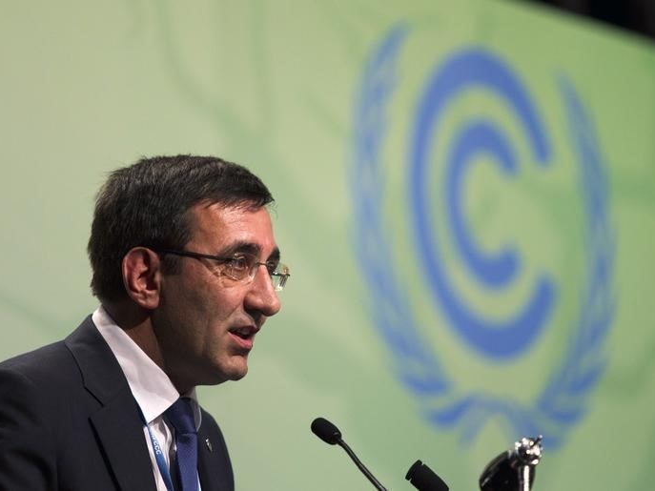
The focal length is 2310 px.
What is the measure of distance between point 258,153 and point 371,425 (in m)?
0.95

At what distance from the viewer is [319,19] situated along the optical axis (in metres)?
6.88

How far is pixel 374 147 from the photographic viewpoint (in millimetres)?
7097

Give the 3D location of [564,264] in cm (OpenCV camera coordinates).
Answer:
(85, 7, 827)

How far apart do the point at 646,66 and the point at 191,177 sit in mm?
4712

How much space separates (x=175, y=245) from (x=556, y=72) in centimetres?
395

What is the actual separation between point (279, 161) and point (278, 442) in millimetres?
808

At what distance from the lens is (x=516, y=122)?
26.6 feet

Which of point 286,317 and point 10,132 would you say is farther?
point 286,317

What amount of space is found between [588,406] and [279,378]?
2123 millimetres

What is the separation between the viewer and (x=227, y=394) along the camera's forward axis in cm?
615

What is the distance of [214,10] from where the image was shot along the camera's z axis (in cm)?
630

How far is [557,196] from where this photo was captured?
8.27 m

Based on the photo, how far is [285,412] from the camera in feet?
21.0

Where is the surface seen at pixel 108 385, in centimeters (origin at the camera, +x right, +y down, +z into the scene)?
(-42, 27, 446)

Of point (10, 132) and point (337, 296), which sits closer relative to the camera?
point (10, 132)

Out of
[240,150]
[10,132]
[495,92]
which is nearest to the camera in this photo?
[10,132]

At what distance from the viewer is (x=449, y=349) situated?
24.2ft

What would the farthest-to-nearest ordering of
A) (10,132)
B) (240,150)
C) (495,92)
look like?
1. (495,92)
2. (240,150)
3. (10,132)

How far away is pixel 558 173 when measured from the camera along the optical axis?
8.31 metres

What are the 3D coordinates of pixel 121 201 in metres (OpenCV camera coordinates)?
(-0.42, -0.09, 4.73)

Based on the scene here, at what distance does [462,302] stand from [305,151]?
1.10 metres

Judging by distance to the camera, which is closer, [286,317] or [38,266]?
[38,266]
